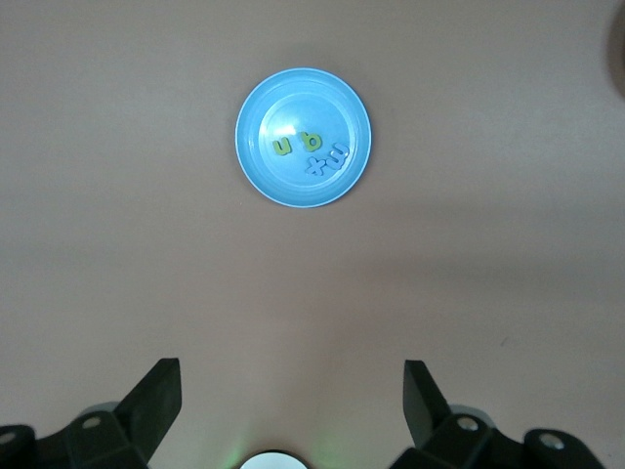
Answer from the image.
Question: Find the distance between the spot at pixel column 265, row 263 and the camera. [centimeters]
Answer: 62.1 centimeters

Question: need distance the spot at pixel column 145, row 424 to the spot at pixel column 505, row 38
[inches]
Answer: 25.0 inches

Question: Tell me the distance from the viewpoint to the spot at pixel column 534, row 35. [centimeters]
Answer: 53.7 centimeters

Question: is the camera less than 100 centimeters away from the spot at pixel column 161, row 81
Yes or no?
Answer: yes

